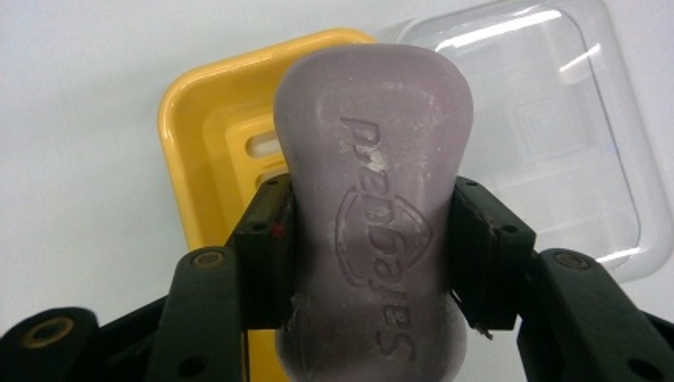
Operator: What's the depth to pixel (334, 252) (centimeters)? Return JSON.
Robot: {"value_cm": 7.2}
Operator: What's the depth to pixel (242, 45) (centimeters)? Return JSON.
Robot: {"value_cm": 16.5}
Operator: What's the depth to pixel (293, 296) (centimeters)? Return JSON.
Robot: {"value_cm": 8.1}
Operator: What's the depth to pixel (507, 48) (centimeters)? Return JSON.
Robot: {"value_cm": 16.1}
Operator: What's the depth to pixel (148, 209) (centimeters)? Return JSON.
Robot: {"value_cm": 16.5}
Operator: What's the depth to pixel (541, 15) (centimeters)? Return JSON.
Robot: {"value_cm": 16.1}
